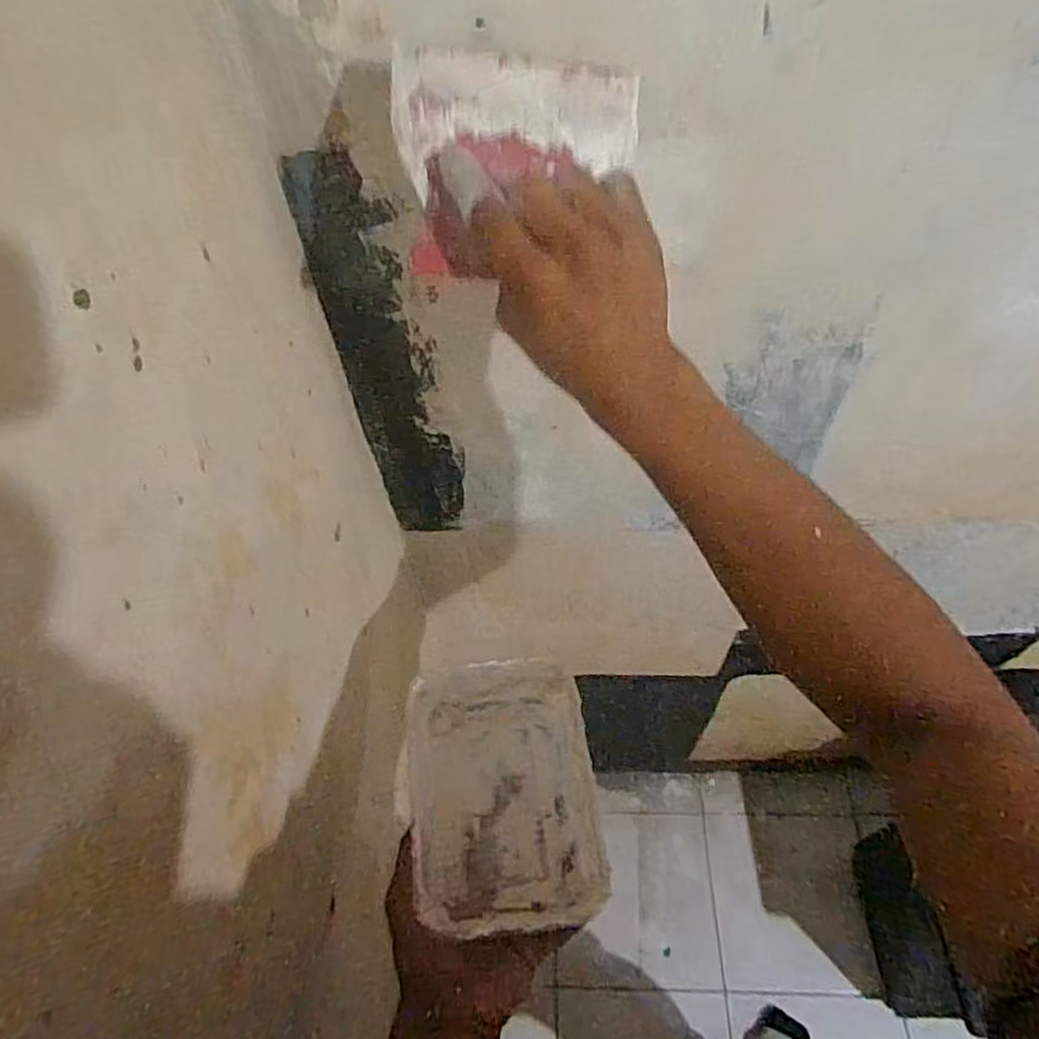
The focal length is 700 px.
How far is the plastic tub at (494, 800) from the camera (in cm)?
47.2
